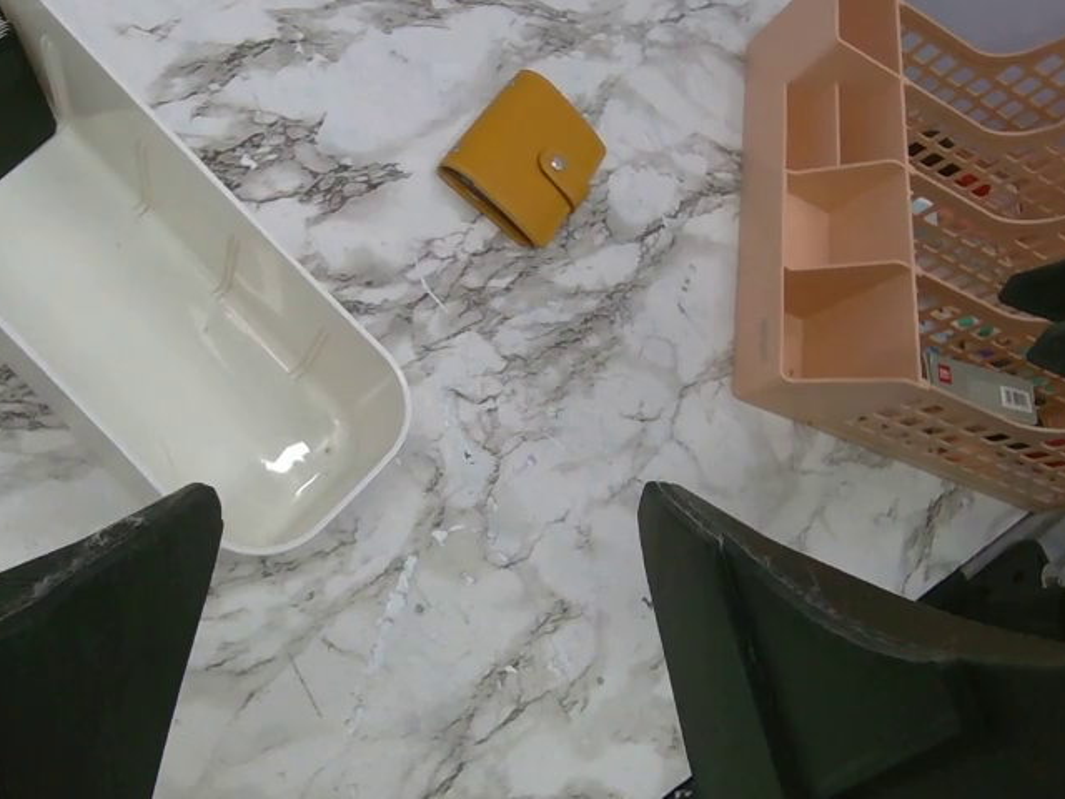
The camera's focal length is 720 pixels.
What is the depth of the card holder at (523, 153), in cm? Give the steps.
Real size ~ 8.0 cm
Edges: (480, 117), (580, 202)
Size in the image = sqrt((580 - 480)**2 + (202 - 117)**2) = 131 px
Distance = focal length * real size / size in the image = 720 * 8.0 / 131 = 44.0 cm
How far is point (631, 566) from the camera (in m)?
0.41
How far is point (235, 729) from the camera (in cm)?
31.0
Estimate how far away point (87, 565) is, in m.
0.10
